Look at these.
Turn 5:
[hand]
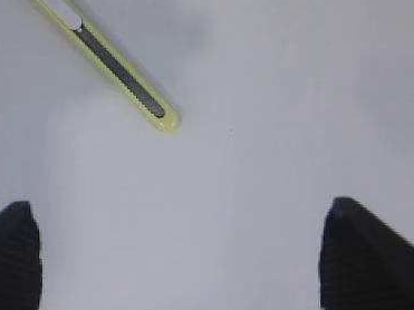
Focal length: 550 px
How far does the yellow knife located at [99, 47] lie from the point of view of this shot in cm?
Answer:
31.0
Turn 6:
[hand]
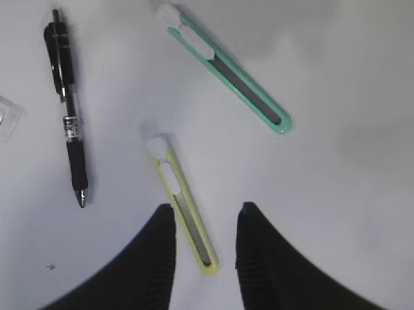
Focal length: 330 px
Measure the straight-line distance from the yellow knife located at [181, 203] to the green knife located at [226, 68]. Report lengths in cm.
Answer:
11.1
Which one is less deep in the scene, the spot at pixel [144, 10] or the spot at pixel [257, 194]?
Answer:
spot at pixel [144, 10]
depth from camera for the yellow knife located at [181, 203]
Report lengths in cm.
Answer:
26.3
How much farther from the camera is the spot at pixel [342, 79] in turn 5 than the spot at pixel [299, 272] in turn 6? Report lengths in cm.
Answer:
27.1
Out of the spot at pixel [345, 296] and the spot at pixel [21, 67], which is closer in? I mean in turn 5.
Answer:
spot at pixel [345, 296]
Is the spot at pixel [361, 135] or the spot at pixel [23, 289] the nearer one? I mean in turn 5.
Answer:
spot at pixel [23, 289]
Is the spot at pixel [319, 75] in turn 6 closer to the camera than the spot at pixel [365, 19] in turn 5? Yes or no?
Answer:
yes
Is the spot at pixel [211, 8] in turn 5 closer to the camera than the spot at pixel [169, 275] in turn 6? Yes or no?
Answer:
no
